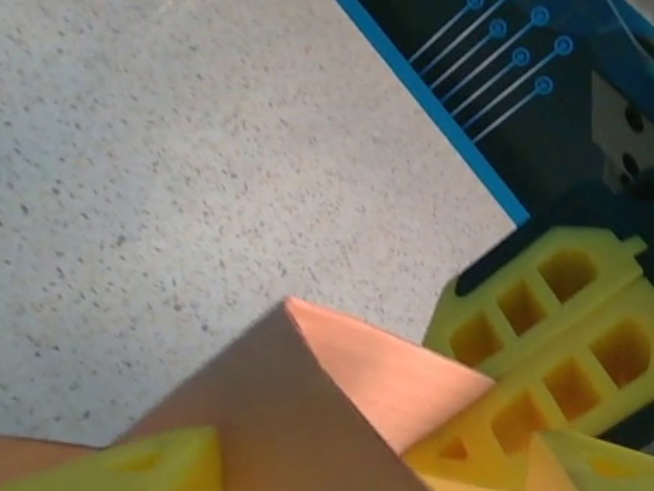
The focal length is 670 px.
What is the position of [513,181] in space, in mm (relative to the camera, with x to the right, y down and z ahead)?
(200, -68, 706)

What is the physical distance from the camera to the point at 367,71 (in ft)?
2.04

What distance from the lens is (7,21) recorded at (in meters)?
0.37

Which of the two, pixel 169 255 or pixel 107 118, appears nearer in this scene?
pixel 169 255

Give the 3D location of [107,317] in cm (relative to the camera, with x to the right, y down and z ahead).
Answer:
(-10.1, 3.3, 31.7)

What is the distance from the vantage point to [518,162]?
0.70 m

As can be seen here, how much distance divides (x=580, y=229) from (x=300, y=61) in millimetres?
450

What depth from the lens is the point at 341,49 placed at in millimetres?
612

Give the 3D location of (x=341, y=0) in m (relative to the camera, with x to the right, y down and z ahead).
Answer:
(0.016, -0.255, 0.687)

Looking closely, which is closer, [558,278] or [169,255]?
[558,278]

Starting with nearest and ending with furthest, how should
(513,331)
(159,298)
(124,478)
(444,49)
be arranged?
(124,478), (513,331), (159,298), (444,49)

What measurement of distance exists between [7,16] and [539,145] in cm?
50.1

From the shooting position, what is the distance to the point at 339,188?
0.49 meters

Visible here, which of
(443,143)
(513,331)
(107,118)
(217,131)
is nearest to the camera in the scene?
(513,331)

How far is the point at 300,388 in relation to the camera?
0.280 ft

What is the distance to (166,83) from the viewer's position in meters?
0.43

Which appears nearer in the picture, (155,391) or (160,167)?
(155,391)

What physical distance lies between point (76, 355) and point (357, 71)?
39.8cm

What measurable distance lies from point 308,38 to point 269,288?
0.28 m

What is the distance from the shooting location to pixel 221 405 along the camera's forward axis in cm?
9.2

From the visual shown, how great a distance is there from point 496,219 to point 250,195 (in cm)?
29.8

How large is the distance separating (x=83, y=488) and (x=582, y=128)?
658 mm

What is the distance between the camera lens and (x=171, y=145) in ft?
1.32
